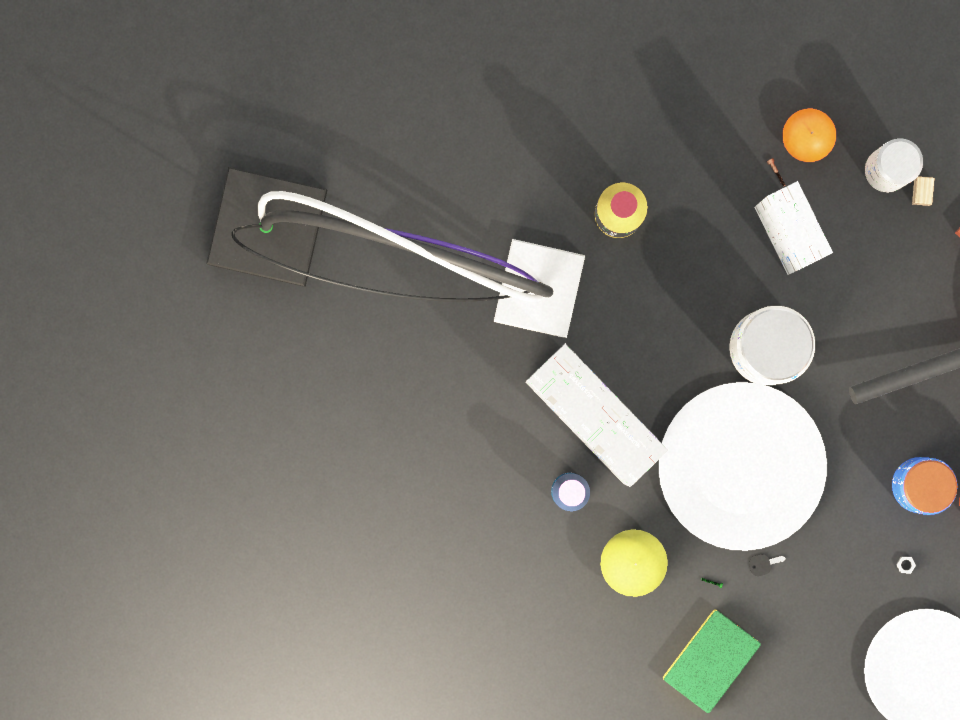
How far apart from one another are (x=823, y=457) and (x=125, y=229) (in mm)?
870

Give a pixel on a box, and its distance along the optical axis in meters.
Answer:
(596, 416), 3.736 meters

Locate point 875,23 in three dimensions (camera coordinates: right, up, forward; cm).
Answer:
(47.0, 40.0, 395.3)

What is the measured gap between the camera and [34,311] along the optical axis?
3.950 meters

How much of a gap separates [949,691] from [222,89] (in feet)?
3.670

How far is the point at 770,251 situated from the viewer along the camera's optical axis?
3948 mm

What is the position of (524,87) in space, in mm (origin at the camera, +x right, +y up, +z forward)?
(53, 324, 3953)

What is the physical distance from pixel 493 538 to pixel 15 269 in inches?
25.65

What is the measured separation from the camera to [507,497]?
155.24 inches

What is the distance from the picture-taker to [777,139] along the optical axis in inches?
155.53

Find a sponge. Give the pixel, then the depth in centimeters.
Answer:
[711,661], 391.2 centimeters

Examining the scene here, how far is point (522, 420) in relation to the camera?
155.31 inches

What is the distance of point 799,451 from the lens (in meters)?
3.933

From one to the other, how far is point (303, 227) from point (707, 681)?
0.715 meters

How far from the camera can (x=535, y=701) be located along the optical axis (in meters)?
3.938

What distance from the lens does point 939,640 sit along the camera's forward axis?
3933 millimetres
